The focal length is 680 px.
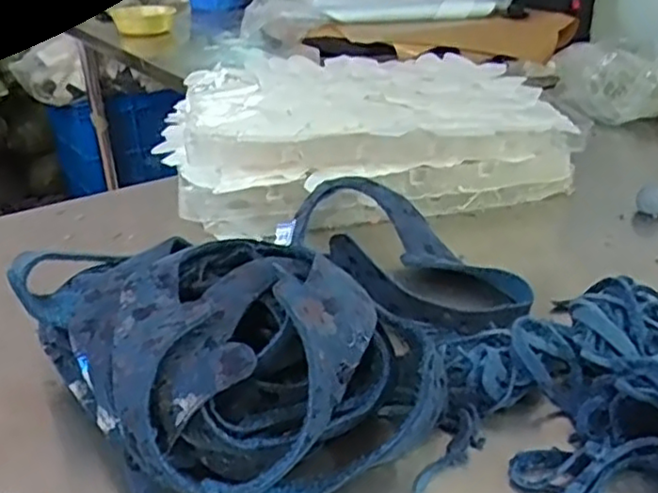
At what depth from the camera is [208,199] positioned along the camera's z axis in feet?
2.464

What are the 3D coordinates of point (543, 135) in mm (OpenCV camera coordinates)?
(256, -132, 808)

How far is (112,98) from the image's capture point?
2.565m

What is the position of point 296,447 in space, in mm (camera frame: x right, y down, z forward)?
(-18, 112, 378)

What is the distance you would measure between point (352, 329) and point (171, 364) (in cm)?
11.9

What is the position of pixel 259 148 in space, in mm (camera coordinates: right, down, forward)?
(-75, -106, 726)

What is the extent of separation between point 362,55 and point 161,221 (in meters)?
0.509

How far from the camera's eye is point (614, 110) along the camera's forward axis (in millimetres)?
1105

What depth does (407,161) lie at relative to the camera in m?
0.758

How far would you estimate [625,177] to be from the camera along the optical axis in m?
1.164

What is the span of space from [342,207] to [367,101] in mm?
176

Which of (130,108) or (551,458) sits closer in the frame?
(551,458)

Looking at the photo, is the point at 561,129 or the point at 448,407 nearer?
the point at 448,407

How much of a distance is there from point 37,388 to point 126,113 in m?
2.267

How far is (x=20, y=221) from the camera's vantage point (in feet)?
2.651

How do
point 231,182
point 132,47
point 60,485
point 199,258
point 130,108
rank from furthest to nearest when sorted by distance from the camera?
point 130,108
point 132,47
point 231,182
point 199,258
point 60,485

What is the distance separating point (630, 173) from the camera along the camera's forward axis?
1168 mm

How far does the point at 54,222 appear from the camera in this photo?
2.604 feet

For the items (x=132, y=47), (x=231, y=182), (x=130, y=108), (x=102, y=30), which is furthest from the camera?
(x=130, y=108)

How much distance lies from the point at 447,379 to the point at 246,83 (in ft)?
2.011

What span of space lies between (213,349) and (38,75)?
93.36 inches

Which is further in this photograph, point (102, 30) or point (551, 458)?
point (102, 30)

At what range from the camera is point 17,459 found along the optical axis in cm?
45.4
